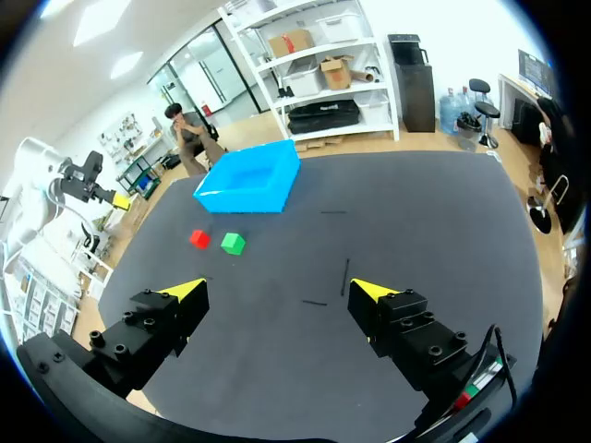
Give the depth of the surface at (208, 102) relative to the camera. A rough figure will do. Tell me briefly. Approximately 136 inches.
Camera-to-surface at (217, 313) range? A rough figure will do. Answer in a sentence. The surface at (217, 313) sits about 12 inches away.
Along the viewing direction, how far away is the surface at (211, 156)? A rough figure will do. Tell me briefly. Approximately 83 inches.
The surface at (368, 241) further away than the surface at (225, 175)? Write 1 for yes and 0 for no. 0
